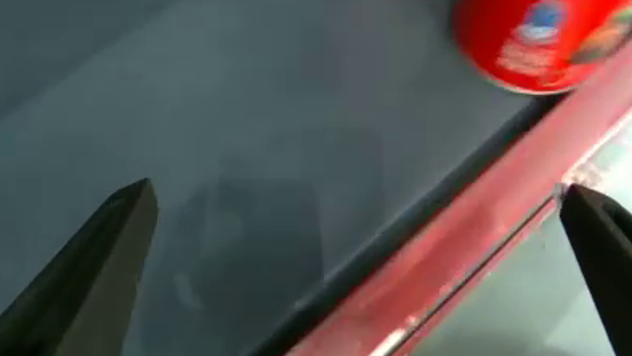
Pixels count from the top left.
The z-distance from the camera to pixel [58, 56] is 23 cm.
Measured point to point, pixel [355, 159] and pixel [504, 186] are 6 cm apart.
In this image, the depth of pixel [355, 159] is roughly 20 cm.
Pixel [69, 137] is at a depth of 21 cm.
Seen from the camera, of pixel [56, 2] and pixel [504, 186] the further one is pixel [56, 2].
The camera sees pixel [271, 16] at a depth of 23 cm.
